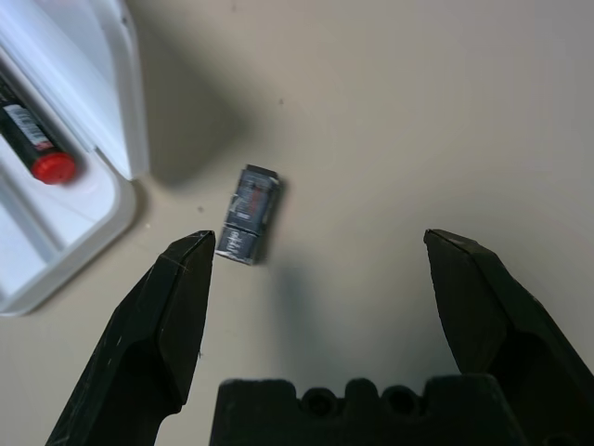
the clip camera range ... 0.165m
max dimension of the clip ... 0.043m
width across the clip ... 0.022m
